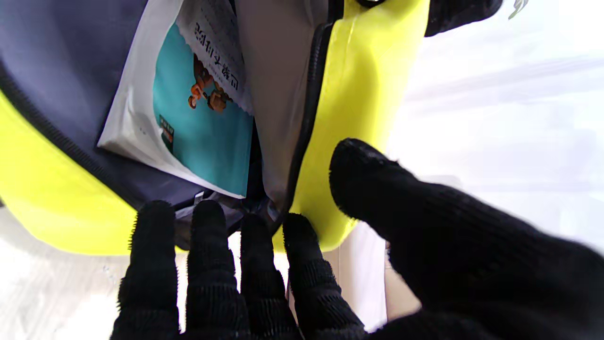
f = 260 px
<question>How long would a straight line from point (417,123) to point (25,286) be in inches? No need to be exact. Just the number.</question>
<answer>25</answer>
<question>Can you tell if point (417,123) is closer to the camera than point (214,29)? Yes or no?</question>
<answer>No</answer>
<question>Pick the nearer of point (25,286) and point (398,199).</question>
<answer>point (398,199)</answer>
